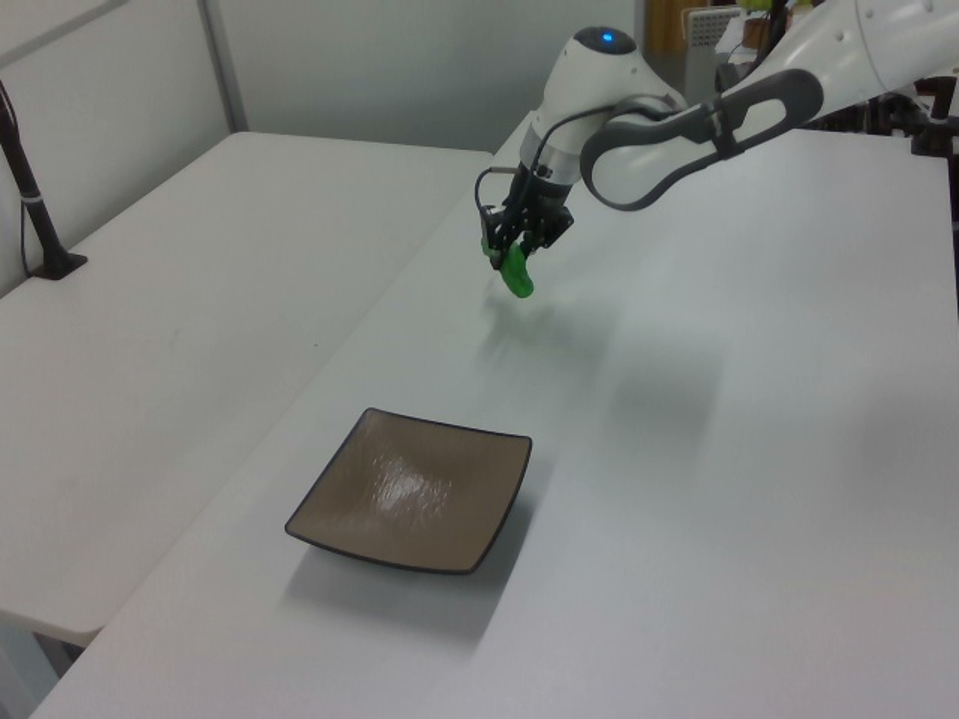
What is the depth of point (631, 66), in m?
1.027
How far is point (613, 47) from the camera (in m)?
1.021
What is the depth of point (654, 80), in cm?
104.6
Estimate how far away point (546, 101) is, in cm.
107.8
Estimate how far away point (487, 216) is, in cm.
119.1
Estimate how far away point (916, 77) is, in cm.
90.3
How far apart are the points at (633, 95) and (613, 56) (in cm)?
5.5
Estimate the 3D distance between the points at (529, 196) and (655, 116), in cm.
20.7
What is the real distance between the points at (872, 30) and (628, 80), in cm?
26.1
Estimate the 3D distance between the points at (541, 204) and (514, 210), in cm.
4.4
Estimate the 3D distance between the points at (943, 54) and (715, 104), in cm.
21.3
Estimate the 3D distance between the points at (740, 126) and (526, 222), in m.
0.346
